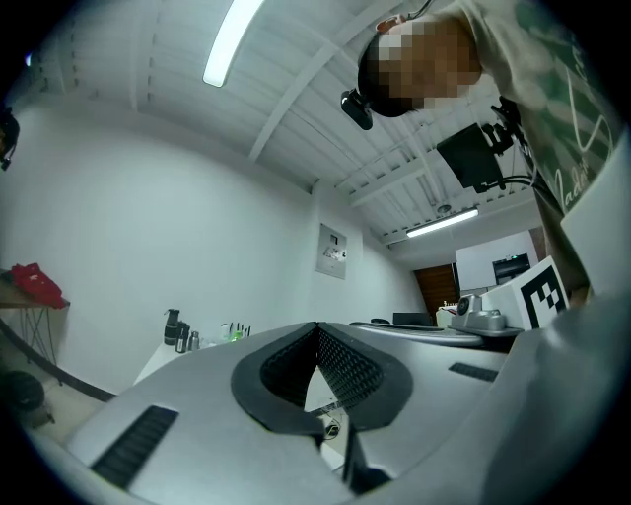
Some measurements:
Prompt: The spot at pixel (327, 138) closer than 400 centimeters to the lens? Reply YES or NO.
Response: YES

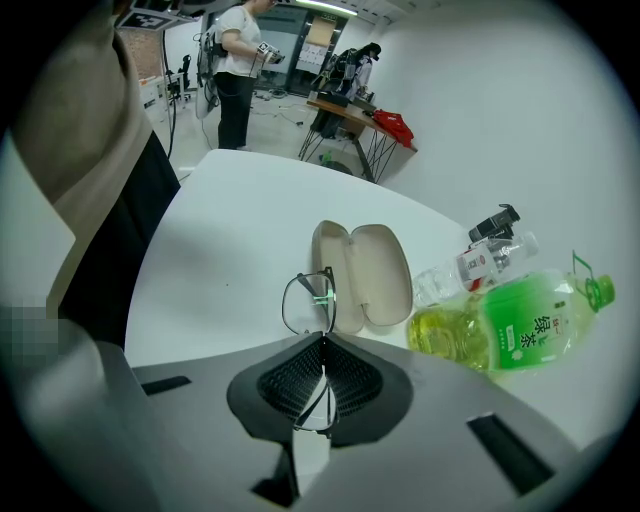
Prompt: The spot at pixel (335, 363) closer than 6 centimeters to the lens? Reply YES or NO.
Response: NO

